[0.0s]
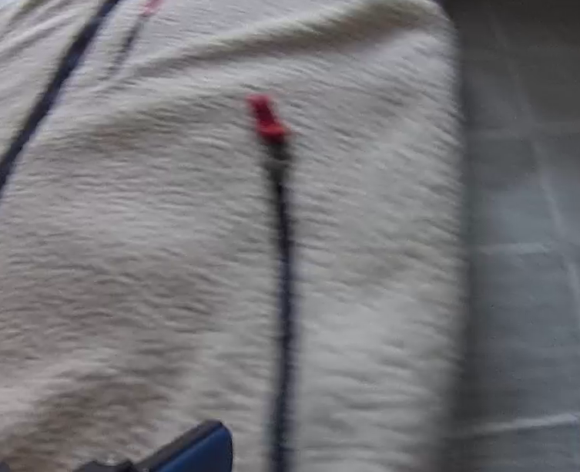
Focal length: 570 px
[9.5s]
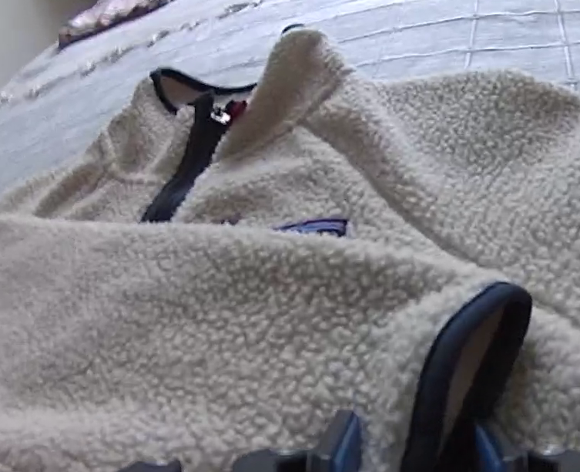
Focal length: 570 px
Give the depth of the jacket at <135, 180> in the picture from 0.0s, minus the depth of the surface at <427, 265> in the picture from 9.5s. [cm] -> 8.5 centimeters.
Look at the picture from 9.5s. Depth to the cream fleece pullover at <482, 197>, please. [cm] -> Approximately 23.2 centimeters.
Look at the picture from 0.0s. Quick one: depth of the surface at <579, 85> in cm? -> Approximately 24.7 centimeters.
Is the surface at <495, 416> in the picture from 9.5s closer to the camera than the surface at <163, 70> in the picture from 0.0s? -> Yes.
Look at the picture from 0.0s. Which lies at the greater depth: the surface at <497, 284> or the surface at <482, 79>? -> The surface at <482, 79>.
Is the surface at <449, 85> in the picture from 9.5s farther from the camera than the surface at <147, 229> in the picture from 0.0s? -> Yes.
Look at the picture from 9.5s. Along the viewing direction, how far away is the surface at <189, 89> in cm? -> Approximately 45.6 centimeters.
